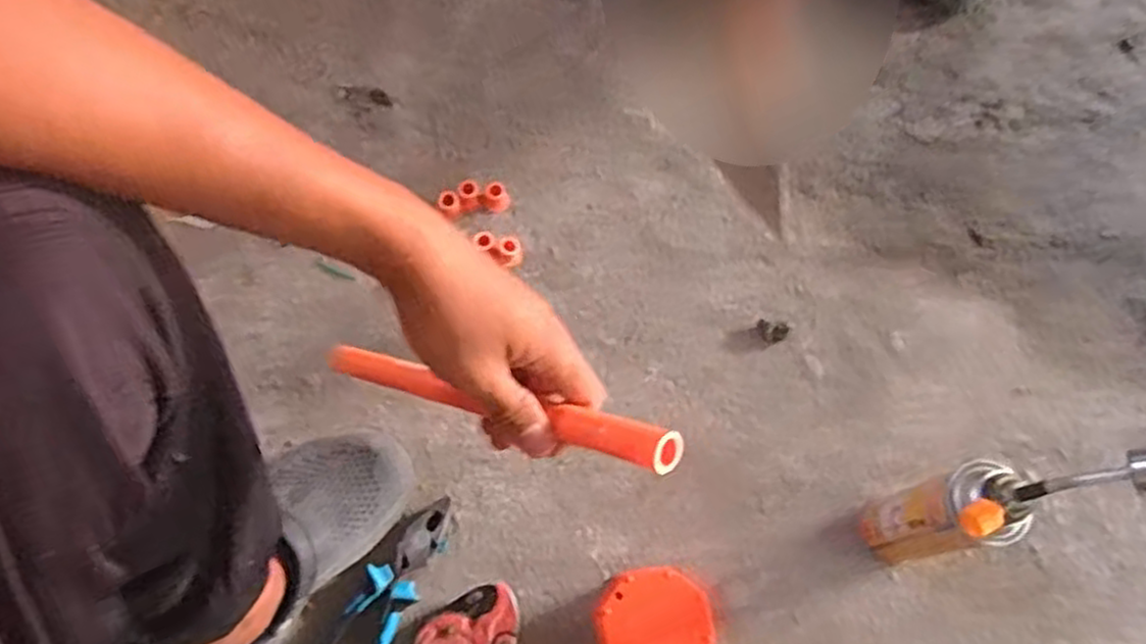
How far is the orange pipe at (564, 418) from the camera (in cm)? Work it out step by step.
Endpoints: (330, 351), (681, 456)
Real size ≈ 21.6 cm
Size in the image = √((681 − 330)² + (456 − 351)²) = 366 px
Focal length ≈ 770 px
Distance from the camera = focal length × real size / size in the image = 770 × 21.6 / 366 = 45.4 cm
